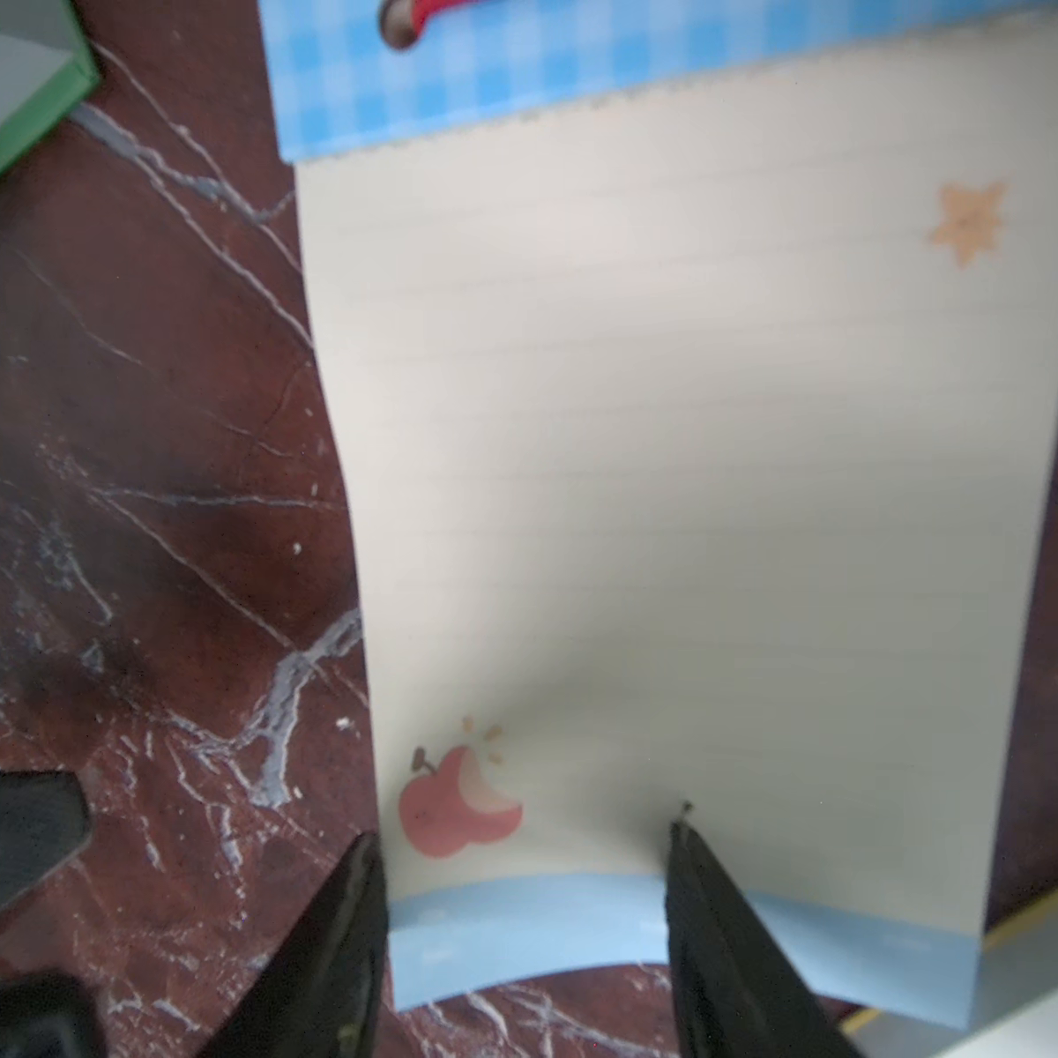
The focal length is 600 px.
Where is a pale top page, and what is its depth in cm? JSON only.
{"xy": [692, 354], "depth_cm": 8.1}
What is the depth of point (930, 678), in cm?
8.5
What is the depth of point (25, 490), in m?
0.132
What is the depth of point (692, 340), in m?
0.080
